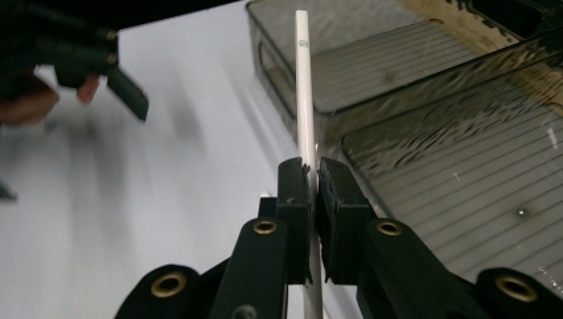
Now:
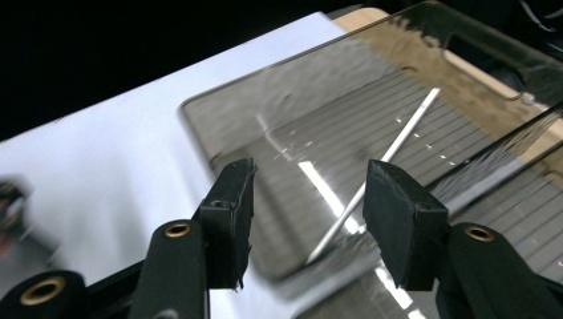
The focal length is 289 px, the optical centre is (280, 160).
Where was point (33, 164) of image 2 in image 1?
hidden
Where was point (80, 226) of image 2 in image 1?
hidden
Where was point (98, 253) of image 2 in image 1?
[156, 128]
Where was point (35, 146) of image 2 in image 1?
hidden
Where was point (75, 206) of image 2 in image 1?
hidden
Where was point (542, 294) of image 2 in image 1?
on the gripper
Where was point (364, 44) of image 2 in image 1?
out of view
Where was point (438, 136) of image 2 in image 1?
hidden
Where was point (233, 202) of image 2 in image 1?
on the gripper
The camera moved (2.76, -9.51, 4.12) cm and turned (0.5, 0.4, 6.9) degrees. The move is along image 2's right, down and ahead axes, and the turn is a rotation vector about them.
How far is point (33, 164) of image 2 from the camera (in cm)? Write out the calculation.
Match in image 1: hidden, so can't triangulate
Depth by eye ≈ 31.8 cm
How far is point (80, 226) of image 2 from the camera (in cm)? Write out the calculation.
Match in image 1: hidden, so can't triangulate
Depth by eye ≈ 26.6 cm
